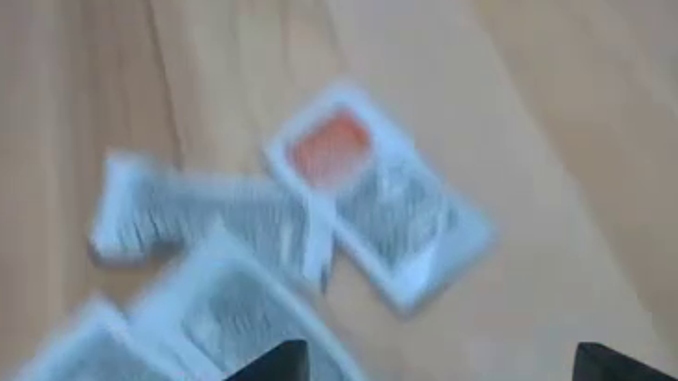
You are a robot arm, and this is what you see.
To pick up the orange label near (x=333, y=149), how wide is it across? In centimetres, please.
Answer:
2
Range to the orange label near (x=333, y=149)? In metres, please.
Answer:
0.16
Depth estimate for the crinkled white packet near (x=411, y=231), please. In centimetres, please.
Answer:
15
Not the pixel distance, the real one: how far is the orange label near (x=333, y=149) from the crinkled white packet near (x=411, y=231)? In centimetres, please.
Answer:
3
